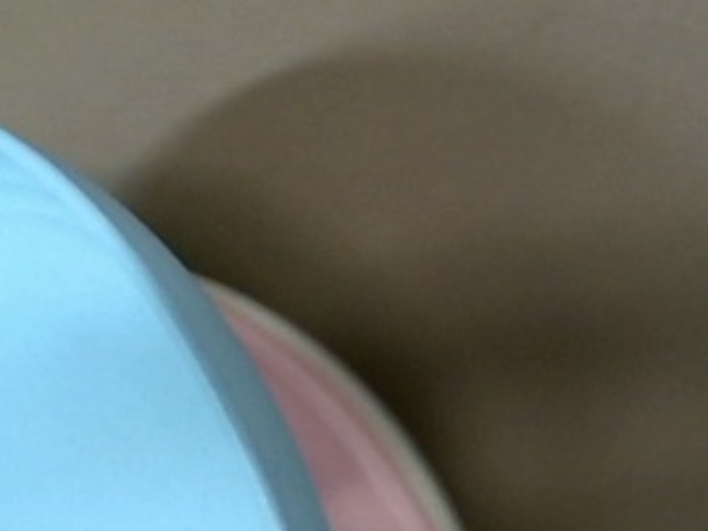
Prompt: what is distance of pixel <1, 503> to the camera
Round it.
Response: 22 centimeters

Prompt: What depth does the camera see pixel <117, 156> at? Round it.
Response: 26 centimeters

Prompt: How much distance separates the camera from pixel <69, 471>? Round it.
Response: 21 centimeters

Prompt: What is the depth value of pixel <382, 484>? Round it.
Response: 21 centimeters

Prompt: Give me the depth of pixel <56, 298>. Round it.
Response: 20 centimeters

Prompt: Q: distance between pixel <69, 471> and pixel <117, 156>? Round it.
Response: 8 centimeters

